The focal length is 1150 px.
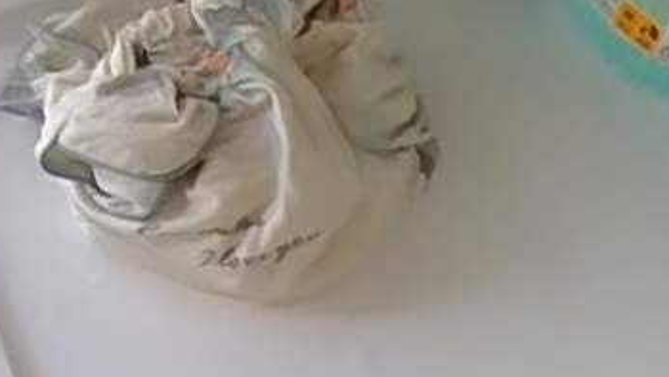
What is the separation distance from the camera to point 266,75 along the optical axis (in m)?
0.53

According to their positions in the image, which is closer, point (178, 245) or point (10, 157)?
point (178, 245)

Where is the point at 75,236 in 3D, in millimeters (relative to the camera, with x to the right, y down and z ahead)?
(-131, 24, 582)

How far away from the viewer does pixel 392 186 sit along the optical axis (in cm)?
59.3

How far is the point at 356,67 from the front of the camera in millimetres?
585

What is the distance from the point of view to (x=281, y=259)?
0.54 m

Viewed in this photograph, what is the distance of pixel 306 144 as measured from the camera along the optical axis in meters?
0.54

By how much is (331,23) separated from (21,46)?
17.6cm

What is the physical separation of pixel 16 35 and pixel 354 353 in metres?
0.26

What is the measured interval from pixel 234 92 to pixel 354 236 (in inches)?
3.72

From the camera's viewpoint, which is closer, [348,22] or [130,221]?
[130,221]

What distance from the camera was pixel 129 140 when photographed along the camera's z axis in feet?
1.69

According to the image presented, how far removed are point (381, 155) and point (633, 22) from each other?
0.18 meters

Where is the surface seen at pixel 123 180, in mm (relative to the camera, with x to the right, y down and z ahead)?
(-98, -4, 531)

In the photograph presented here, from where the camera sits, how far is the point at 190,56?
0.54m

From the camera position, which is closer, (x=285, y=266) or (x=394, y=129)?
(x=285, y=266)

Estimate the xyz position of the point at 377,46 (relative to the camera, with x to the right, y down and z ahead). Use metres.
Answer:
(0.022, -0.073, 0.589)

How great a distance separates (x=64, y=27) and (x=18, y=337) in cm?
15.8

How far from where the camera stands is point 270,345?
0.55 meters

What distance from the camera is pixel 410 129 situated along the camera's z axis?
605mm

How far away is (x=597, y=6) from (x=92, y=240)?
0.33 m
